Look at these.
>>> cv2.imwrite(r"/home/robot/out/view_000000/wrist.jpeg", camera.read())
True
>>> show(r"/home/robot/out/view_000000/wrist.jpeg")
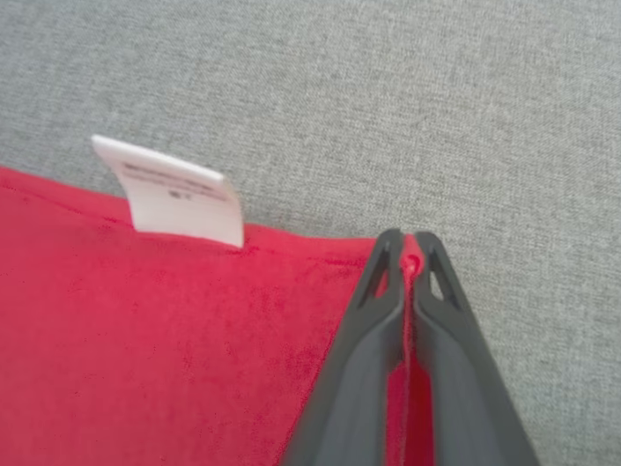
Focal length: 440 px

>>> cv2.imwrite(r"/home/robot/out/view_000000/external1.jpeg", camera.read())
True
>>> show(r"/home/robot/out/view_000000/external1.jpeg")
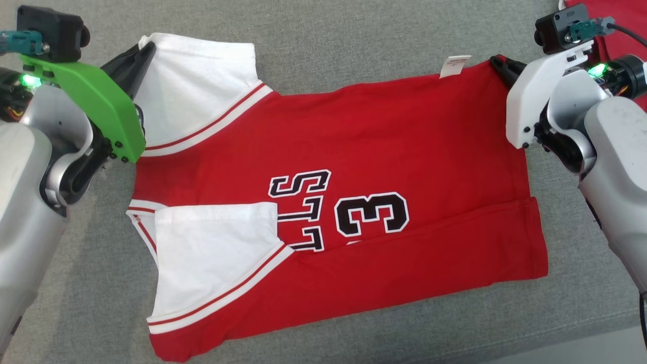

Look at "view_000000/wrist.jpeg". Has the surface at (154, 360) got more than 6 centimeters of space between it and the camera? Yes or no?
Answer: yes
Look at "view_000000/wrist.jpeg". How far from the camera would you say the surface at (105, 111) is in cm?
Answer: It's 15.9 centimeters away.
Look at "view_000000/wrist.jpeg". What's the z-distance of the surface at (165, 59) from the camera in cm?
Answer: 16.4 centimeters.
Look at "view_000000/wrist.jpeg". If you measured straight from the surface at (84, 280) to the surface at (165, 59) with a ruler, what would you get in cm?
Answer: Straight line: 8.1 centimeters.
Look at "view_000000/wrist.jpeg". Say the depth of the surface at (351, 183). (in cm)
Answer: Looks like 14.2 centimeters.
